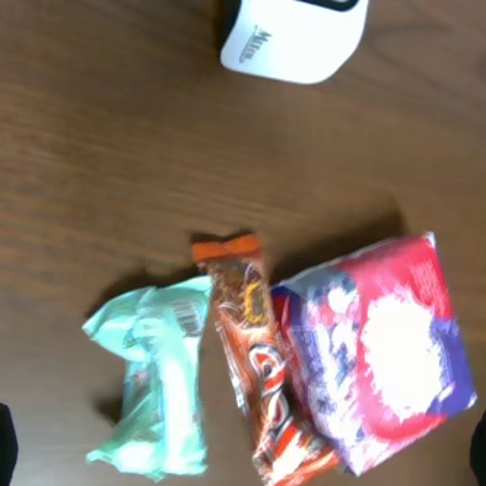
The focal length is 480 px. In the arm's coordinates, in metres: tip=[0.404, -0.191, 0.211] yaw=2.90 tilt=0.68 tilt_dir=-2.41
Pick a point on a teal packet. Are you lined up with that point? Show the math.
Teal packet: pixel (146, 326)
Where the gripper would land, going straight down: (99, 347)
Error right in the image ≈ 0.023 m
Error up in the image ≈ 0.013 m
Image right, in the arm's axes = (cos(yaw), sin(yaw)) = (cos(2.90), sin(2.90)) = (-0.971, 0.239)
Image up, in the arm's axes = (-sin(yaw), cos(yaw)) = (-0.239, -0.971)
Move = error right × image right + error up × image up = 0.023 × (-0.971, 0.239) + 0.013 × (-0.239, -0.971) = (-0.025, -0.007) m
Goal = tip + move = (0.404, -0.191) + (-0.025, -0.007) = (0.379, -0.198) m
Length of the move = √((-0.025)² + (-0.007)²) = 0.026 m
Lined up (within 0.02 m)? 0.026 ≥ 0.02, so no
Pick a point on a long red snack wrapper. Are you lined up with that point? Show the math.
Long red snack wrapper: pixel (292, 454)
Where the gripper would land, going straight down: (99, 347)
Error right in the image ≈ 0.115 m
Error up in the image ≈ -0.067 m
Image right, in the arm's axes = (cos(yaw), sin(yaw)) = (cos(2.90), sin(2.90)) = (-0.971, 0.239)
Image up, in the arm's axes = (-sin(yaw), cos(yaw)) = (-0.239, -0.971)
Move = error right × image right + error up × image up = 0.115 × (-0.971, 0.239) + (-0.067) × (-0.239, -0.971) = (-0.096, 0.093) m
Goal = tip + move = (0.404, -0.191) + (-0.096, 0.093) = (0.308, -0.098) m
Length of the move = √((-0.096)² + 0.093²) = 0.134 m
Lined up (within 0.02 m)? 0.134 ≥ 0.02, so no
